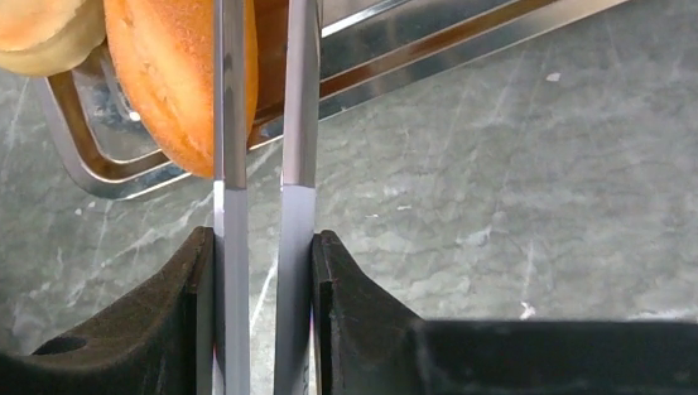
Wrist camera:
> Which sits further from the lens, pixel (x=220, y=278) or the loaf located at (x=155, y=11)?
the loaf located at (x=155, y=11)
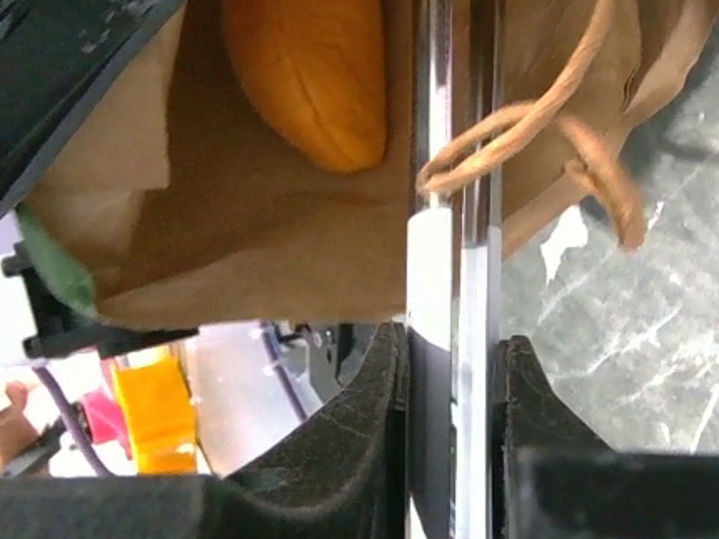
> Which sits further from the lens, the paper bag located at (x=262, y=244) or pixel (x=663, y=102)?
the paper bag located at (x=262, y=244)
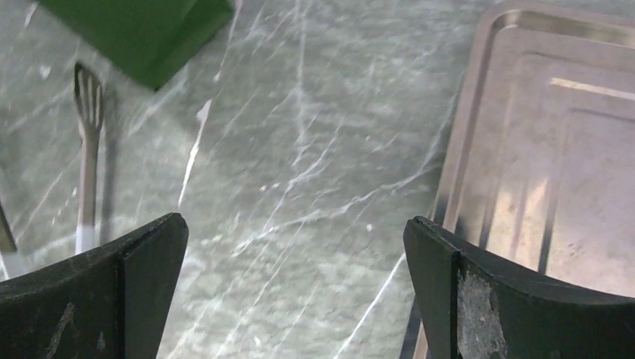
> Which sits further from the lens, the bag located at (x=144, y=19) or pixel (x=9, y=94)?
pixel (x=9, y=94)
